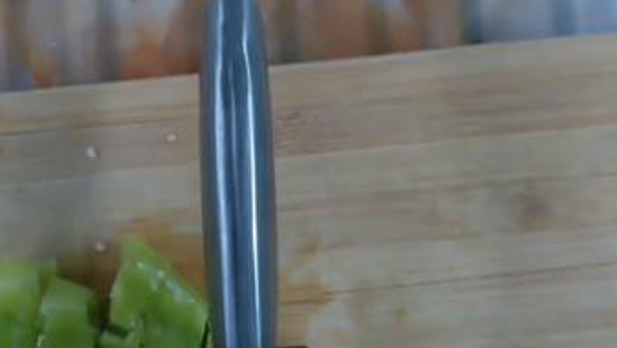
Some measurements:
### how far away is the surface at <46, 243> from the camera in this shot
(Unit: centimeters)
33.9 cm

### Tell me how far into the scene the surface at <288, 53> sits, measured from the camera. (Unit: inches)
14.3 in

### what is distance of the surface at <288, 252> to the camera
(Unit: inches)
13.5 in

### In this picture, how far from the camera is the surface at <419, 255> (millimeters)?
344 mm

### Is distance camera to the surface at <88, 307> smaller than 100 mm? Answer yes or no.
No

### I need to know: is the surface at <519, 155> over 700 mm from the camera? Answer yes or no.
No

